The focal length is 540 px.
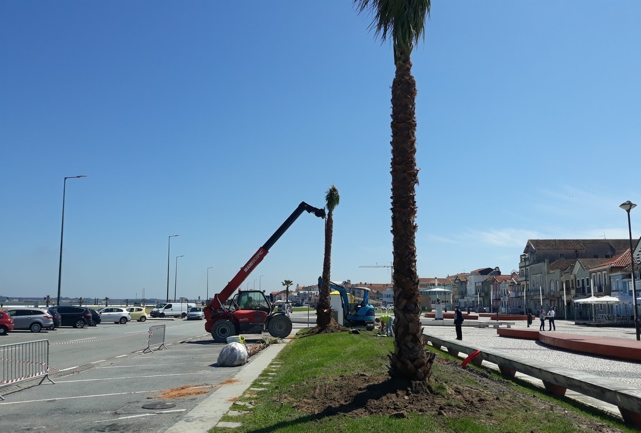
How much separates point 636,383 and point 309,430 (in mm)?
9620

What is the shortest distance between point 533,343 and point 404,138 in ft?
67.1

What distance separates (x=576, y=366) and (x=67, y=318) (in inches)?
1470

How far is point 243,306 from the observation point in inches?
1039

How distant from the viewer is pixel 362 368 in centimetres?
1194

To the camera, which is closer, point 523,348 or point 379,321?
point 523,348

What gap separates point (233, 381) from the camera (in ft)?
41.5

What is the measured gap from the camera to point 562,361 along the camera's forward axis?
18.1 m

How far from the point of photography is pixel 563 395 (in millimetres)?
10125

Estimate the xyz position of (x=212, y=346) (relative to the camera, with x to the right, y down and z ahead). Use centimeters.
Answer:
(-471, 565, 2373)

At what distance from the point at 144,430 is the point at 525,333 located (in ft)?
85.8

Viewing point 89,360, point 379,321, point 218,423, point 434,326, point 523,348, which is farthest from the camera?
point 434,326

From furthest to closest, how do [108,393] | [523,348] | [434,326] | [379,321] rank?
1. [434,326]
2. [379,321]
3. [523,348]
4. [108,393]

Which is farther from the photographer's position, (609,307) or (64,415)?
(609,307)

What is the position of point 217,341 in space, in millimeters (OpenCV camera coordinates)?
(-4866, 5916, 25734)

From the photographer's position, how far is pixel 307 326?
42.0 m

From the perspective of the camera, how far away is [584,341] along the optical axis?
21.8 metres

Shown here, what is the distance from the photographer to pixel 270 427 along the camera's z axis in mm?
7711

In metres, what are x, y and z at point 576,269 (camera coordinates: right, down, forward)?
(33.74, 7.00, 71.69)

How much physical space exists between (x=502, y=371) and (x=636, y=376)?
4210mm

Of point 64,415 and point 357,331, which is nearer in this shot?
point 64,415

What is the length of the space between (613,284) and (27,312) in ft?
184

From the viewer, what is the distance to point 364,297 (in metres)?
34.5
